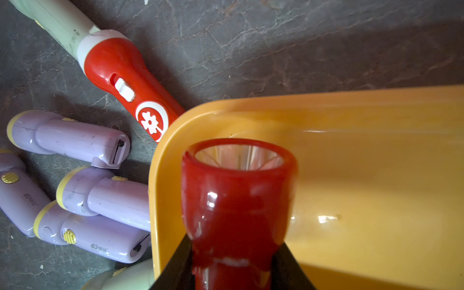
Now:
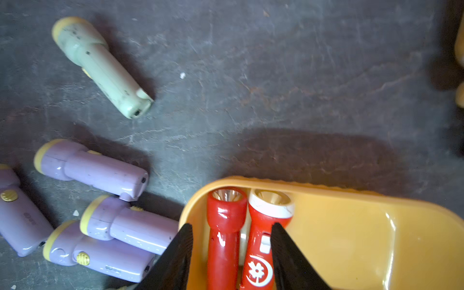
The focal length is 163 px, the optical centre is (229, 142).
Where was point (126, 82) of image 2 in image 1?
[74, 19]
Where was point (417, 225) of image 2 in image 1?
out of view
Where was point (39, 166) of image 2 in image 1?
[12, 138]
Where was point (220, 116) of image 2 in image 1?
[199, 42]
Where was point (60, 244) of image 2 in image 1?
[47, 222]
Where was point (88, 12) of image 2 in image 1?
out of view
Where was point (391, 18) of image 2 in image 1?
out of view
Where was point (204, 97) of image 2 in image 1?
[176, 20]
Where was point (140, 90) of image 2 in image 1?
[93, 27]
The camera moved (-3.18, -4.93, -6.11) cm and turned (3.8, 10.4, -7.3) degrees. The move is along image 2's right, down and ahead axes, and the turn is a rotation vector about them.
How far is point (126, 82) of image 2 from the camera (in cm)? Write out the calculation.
In image 1: (74, 19)
Lens distortion: small, but non-square pixels can throw off triangulation
Depth by eye ≈ 18.9 cm
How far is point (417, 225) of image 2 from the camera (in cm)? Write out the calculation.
In image 1: out of view, so can't triangulate
Depth by eye ≈ 16.1 cm
